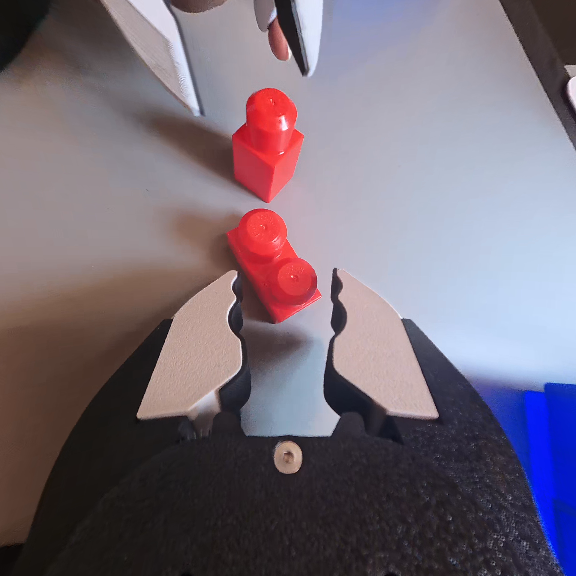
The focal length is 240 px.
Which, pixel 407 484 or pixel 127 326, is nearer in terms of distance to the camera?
pixel 407 484

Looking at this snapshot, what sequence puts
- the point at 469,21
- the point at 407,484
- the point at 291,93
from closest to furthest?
the point at 407,484 < the point at 291,93 < the point at 469,21

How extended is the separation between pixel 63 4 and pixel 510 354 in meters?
0.426

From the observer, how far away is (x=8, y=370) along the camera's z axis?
0.129 metres

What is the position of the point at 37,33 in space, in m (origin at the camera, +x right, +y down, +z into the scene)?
(-0.179, -0.182, 0.172)

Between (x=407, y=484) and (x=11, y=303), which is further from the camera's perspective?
(x=11, y=303)

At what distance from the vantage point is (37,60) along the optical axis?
168 millimetres

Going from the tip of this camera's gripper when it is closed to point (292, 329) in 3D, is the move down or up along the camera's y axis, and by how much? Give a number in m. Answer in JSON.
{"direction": "down", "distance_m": 0.036}

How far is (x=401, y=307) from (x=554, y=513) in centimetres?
13.6

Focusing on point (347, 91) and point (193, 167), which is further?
point (347, 91)

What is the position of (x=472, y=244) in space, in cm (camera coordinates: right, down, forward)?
(15.1, -3.6, 19.8)

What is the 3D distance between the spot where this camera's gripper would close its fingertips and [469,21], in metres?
0.358

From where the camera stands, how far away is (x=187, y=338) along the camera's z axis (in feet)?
0.274

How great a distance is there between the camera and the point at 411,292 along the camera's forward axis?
18.0 cm

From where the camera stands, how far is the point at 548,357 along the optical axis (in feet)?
0.614

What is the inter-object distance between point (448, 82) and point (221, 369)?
32.7 centimetres

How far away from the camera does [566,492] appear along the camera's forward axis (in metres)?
0.132

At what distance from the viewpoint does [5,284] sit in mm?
137

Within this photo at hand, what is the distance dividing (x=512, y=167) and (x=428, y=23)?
0.173 m

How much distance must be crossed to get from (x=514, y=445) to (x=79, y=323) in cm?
29.1

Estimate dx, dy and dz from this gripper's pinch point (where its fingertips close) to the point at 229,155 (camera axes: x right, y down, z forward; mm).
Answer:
(-43, -89, 34)

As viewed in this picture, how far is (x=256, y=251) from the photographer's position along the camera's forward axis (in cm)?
13.0

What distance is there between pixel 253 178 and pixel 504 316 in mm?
215

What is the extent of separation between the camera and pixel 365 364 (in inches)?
2.91

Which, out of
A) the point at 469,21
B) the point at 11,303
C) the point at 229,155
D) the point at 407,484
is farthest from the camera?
the point at 469,21

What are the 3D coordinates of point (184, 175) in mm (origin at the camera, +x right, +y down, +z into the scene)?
(-73, -79, 169)

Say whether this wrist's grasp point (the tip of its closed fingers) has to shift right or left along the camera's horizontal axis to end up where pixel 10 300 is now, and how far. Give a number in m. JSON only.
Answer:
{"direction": "left", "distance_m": 0.155}
